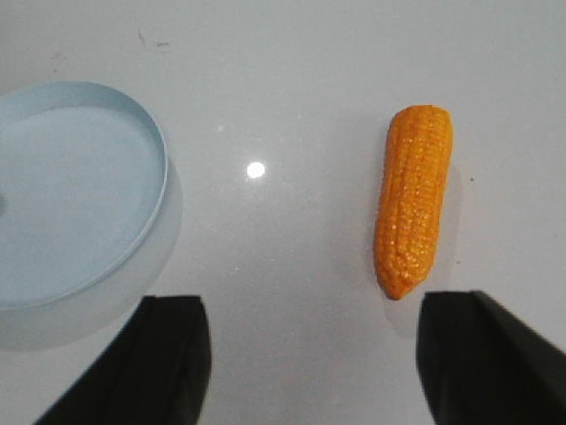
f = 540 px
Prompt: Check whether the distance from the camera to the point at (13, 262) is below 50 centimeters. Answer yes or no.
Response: Yes.

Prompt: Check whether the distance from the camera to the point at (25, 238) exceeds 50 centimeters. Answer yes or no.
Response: No.

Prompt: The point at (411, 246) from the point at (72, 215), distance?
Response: 23.8 centimeters.

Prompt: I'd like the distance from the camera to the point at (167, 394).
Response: 8.5 centimeters.

